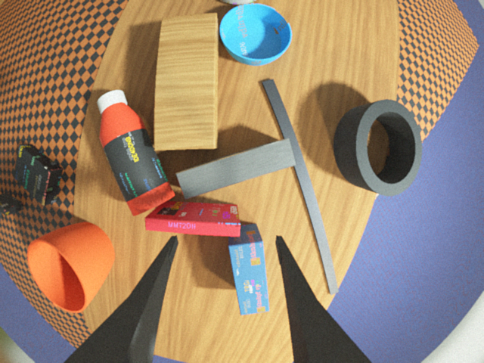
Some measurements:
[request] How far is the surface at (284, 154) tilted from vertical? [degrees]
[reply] 90 degrees
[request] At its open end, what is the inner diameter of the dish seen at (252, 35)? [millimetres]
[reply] 70 mm
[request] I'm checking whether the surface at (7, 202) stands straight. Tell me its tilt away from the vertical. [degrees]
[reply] 0 degrees
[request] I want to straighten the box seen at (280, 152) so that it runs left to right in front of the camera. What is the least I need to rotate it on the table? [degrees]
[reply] 17 degrees
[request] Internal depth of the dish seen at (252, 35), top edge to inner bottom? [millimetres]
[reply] 24 mm
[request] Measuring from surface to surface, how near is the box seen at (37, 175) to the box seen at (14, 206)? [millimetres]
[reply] 48 mm
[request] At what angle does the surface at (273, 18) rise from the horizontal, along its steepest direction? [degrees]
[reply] 79 degrees
